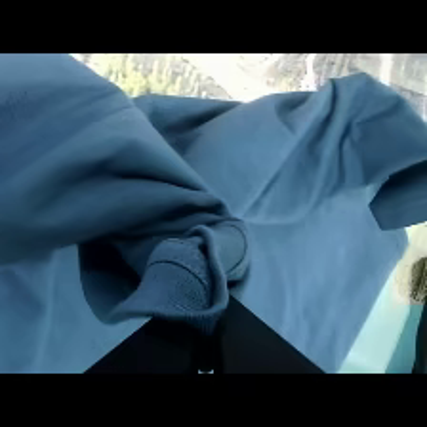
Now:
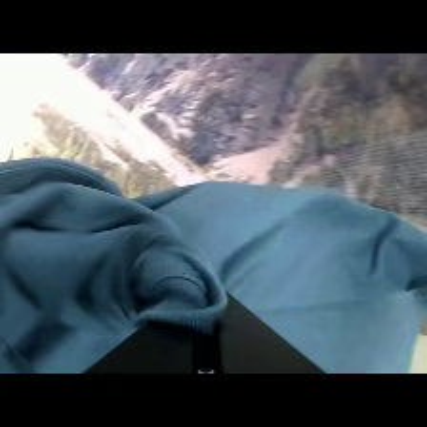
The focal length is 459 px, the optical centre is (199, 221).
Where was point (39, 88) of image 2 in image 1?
out of view
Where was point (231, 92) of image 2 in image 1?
out of view
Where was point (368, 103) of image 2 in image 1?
out of view
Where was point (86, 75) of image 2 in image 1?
out of view
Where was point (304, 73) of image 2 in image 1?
out of view
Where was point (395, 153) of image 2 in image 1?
out of view
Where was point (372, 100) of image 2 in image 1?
out of view
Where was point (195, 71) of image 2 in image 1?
out of view
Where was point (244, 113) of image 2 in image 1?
out of view
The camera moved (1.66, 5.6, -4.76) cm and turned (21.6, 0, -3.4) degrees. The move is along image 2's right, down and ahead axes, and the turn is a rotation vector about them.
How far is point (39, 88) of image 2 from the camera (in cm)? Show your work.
Same point in image 1: out of view, so can't triangulate
Estimated depth: about 29.1 cm
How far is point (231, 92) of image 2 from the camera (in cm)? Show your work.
Same point in image 1: out of view, so can't triangulate
Estimated depth: about 38.5 cm
